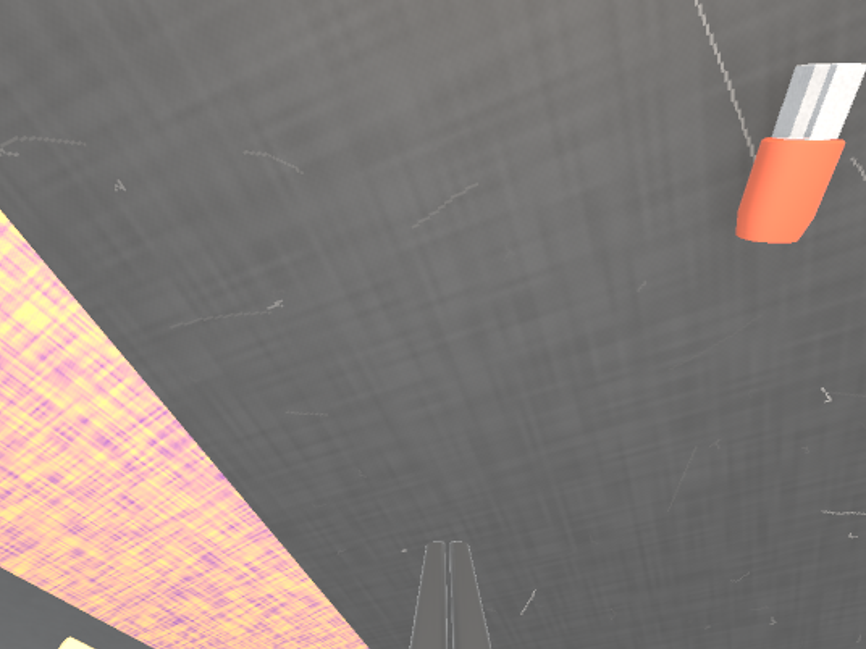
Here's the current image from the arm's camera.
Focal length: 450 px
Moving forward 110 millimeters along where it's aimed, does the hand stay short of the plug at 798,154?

no

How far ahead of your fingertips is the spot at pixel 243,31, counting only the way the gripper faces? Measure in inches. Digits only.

2.3

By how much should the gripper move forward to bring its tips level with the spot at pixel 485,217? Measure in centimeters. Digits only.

5.8

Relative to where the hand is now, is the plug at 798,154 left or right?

right

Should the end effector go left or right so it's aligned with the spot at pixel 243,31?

left

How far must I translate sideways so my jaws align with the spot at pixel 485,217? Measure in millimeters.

11 to the right

